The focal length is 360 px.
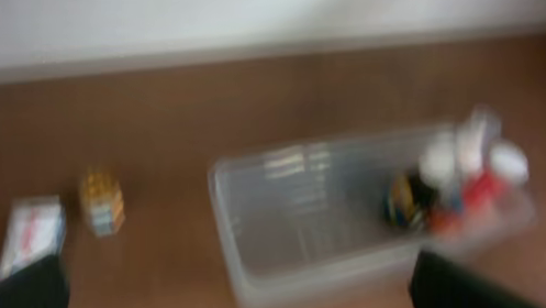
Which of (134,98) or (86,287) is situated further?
(134,98)

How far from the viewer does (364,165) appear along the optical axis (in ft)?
1.435

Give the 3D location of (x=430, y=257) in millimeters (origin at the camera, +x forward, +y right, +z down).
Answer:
(91, 38, 25)

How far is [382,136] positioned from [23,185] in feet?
1.643

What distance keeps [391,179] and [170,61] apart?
16.34 inches

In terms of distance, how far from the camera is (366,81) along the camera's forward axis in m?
0.652

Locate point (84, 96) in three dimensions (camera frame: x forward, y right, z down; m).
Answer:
(0.530, -0.296, -0.090)

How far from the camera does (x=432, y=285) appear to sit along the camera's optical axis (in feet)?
0.292

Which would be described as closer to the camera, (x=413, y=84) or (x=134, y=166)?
(x=134, y=166)

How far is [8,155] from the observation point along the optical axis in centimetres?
43.9

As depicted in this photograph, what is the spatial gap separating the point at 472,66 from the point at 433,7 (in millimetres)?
148

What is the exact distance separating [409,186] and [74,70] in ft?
1.765

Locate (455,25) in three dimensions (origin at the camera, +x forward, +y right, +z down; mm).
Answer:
(821, 406, -287)

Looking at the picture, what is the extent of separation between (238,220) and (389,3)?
21.46 inches

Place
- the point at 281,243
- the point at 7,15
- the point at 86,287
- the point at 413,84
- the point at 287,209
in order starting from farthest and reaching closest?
the point at 413,84 → the point at 7,15 → the point at 287,209 → the point at 281,243 → the point at 86,287

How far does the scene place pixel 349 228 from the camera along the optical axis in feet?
1.456

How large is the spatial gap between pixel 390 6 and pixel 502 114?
11.38 inches

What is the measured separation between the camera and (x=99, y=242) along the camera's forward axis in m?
0.385

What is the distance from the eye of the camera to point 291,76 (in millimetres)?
634

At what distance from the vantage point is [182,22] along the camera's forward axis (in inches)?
23.50

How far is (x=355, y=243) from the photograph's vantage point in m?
0.432

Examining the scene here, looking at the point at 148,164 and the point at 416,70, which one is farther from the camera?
the point at 416,70

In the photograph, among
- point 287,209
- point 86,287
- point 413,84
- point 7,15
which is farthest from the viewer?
point 413,84
